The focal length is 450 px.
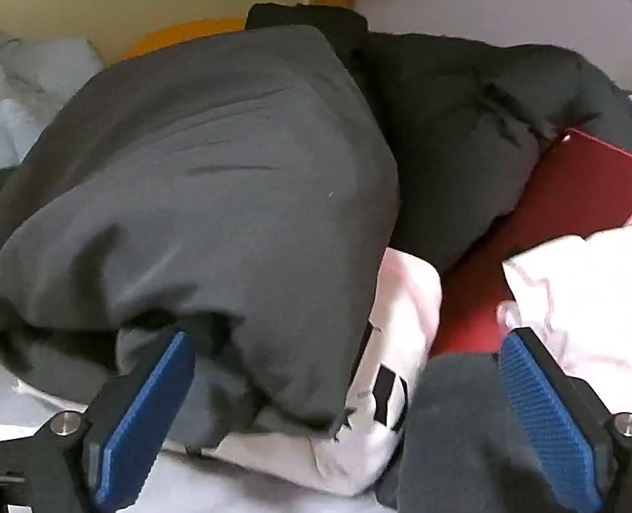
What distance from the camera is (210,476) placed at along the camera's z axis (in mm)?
240

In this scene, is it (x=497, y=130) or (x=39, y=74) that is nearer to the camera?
(x=497, y=130)

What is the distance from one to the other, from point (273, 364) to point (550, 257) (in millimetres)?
128

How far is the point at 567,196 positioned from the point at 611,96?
136 millimetres

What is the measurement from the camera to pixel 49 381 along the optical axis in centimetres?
21.2

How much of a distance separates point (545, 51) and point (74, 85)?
2.261 ft

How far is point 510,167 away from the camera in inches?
14.64

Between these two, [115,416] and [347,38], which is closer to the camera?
[115,416]

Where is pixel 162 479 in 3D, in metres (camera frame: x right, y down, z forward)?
(-0.092, 0.134, 0.233)

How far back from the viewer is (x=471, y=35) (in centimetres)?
74.4

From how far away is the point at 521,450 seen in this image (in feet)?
0.516

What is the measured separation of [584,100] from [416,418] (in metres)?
0.325

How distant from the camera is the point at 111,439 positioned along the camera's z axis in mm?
71

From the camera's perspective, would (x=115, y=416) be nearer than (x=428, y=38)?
Yes

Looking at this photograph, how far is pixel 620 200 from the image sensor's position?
24.6 centimetres

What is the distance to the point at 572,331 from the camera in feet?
0.509

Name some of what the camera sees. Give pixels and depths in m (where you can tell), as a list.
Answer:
- grey garment (203, 193)
- red case (565, 193): 0.317 m

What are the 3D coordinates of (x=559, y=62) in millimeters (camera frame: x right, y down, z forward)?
(232, -182, 353)
